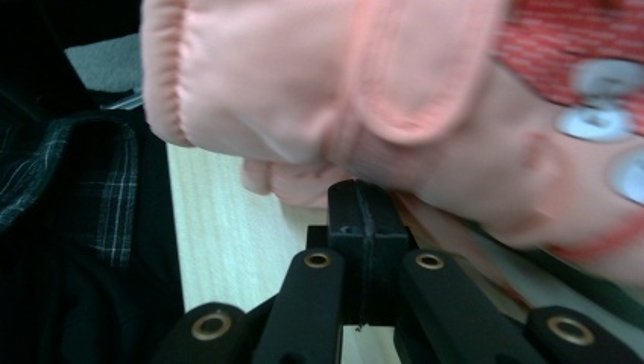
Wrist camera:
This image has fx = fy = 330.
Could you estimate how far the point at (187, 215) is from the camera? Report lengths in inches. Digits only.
6.0
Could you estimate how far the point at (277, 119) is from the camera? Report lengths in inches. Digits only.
3.2
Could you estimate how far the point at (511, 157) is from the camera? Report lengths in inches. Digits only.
2.9
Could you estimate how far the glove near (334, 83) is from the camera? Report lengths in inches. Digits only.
2.9
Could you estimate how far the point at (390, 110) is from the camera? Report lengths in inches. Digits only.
2.9
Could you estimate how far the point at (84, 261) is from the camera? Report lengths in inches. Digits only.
8.6
